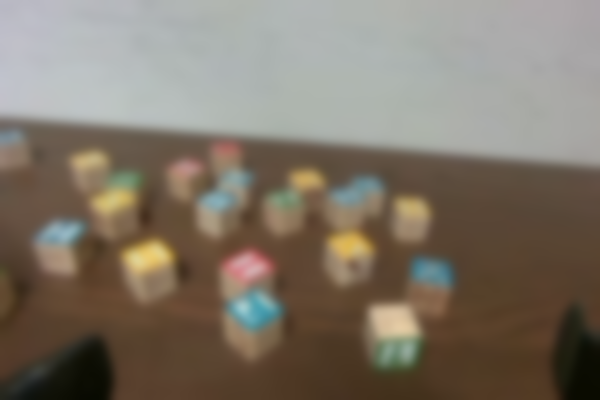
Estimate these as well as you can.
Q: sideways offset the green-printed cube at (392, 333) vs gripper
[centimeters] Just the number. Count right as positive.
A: 4.0
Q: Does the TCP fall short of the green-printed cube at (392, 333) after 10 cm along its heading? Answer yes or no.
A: yes
